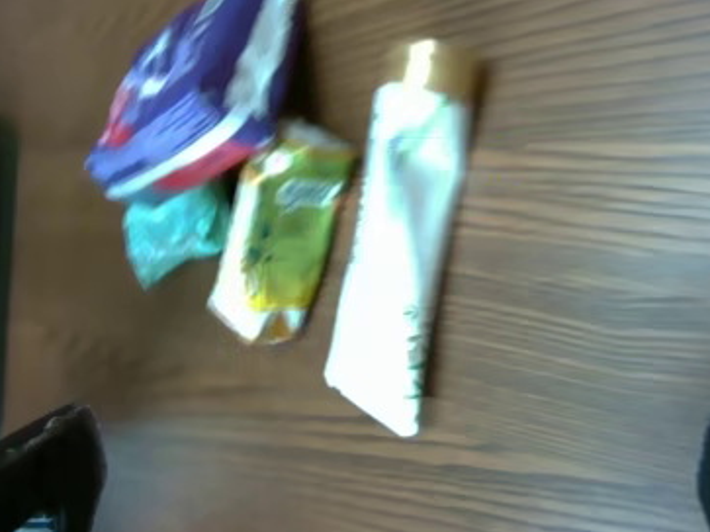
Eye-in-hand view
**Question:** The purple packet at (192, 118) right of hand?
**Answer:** no

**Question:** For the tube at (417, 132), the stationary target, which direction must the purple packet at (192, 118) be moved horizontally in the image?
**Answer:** right

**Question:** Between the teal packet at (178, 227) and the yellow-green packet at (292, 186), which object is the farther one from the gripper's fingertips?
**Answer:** the teal packet

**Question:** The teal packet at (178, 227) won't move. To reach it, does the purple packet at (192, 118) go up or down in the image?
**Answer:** down

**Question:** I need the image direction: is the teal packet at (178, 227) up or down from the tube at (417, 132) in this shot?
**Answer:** down

